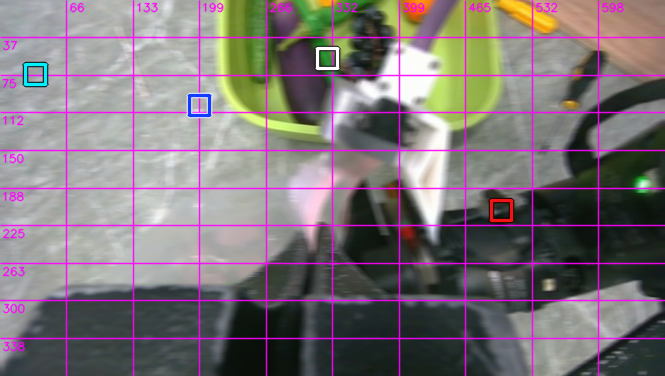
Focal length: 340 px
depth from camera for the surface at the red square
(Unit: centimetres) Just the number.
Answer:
16.8
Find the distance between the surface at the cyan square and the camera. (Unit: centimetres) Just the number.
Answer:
39.1
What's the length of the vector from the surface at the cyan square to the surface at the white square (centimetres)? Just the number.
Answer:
34.2
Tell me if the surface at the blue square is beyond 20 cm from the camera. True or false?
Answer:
true
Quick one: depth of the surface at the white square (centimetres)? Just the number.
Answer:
37.1
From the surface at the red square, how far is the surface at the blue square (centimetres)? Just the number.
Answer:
34.4
